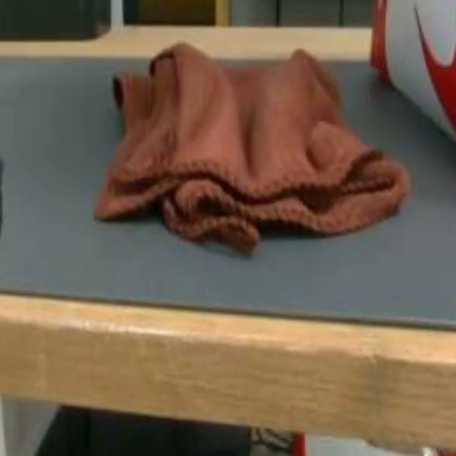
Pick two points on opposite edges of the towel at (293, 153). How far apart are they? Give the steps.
Physical size ≈ 13.2 cm
Edge pixels: (121, 143), (392, 159)
Size in the image = √((392 - 121)² + (159 - 143)²) = 271 px
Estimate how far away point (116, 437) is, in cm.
123.5
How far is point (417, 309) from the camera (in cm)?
18.0
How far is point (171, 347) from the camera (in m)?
0.17
